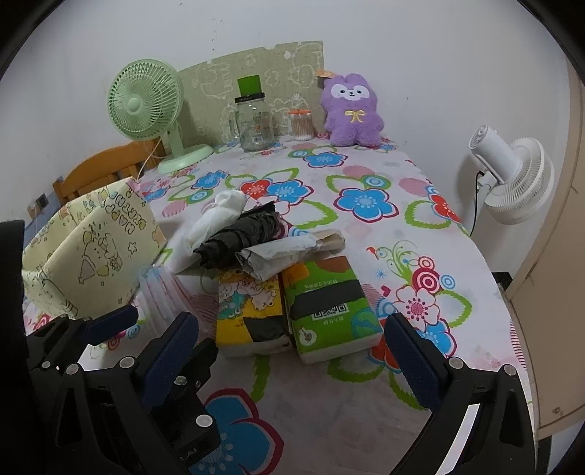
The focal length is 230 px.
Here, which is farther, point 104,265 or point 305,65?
point 305,65

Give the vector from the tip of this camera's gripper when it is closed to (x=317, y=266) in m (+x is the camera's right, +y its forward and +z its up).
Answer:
(0.018, 0.034, 0.025)

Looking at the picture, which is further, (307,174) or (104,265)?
(307,174)

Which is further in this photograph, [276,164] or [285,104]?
[285,104]

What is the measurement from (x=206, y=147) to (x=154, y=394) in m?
0.626

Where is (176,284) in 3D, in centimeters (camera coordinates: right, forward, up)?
(-11.1, 19.7, -3.3)

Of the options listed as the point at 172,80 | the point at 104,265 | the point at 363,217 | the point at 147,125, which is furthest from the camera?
the point at 147,125

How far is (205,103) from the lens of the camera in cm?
54.0

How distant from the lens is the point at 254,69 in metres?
0.464

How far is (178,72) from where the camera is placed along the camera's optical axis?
45.9 centimetres

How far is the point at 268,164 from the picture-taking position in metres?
0.409

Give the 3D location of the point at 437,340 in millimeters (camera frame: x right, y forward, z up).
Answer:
(105, 127, -65)

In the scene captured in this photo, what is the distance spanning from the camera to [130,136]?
406 mm

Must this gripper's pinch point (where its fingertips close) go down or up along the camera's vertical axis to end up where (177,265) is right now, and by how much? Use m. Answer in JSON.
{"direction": "up", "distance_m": 0.021}

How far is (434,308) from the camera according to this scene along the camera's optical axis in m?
0.147

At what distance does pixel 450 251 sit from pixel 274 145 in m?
0.464

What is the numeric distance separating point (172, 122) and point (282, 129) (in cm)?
31.0

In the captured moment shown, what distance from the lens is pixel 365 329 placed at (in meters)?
0.123

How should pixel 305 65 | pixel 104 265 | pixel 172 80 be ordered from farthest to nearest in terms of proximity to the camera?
pixel 305 65 → pixel 172 80 → pixel 104 265

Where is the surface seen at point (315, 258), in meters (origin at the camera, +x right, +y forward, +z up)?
(0.021, 0.188, -0.006)

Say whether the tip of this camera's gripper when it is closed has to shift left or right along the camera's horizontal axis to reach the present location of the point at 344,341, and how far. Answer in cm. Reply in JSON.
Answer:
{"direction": "right", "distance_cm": 2.9}

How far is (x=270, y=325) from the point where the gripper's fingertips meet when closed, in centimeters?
1.8

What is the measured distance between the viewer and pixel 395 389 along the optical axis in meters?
0.110

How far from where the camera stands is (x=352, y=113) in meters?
0.416

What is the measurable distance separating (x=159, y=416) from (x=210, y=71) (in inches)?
28.98

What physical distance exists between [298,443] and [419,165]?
2.407ft

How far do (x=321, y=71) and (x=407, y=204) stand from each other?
454 millimetres
